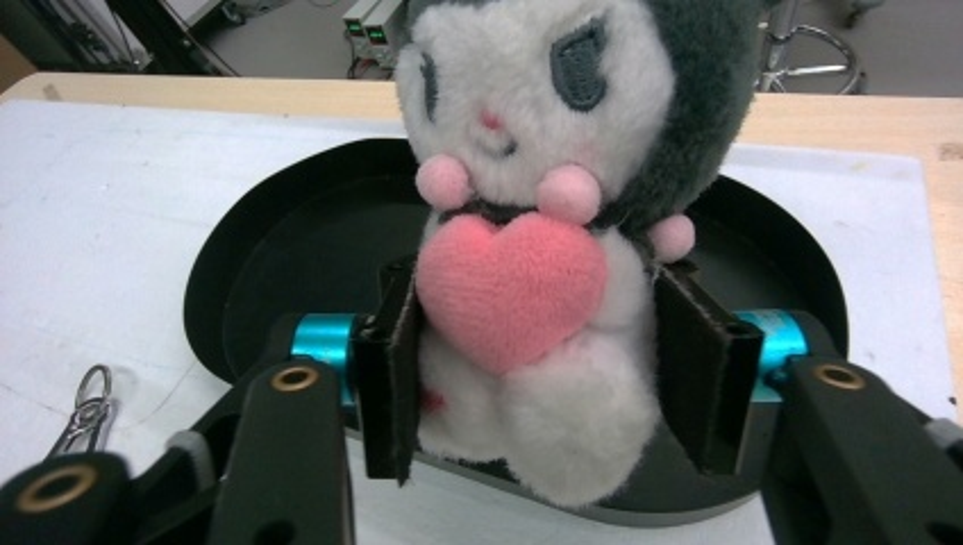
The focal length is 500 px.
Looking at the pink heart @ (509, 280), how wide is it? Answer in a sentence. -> My estimate is 26 mm.
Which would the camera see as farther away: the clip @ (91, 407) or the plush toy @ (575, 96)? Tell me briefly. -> The clip.
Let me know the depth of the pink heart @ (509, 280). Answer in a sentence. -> The camera is 73 mm from the pink heart @ (509, 280).
